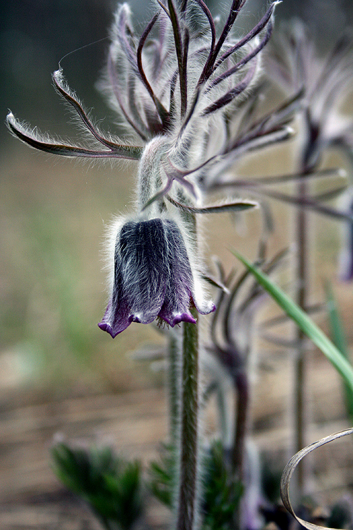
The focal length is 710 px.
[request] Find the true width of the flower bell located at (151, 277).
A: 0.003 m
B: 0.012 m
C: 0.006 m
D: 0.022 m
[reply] D
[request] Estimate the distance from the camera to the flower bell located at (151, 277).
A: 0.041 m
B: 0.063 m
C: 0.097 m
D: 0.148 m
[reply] D
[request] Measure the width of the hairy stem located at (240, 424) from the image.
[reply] 0.003 m
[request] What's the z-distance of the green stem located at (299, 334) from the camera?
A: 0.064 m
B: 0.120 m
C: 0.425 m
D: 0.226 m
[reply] D
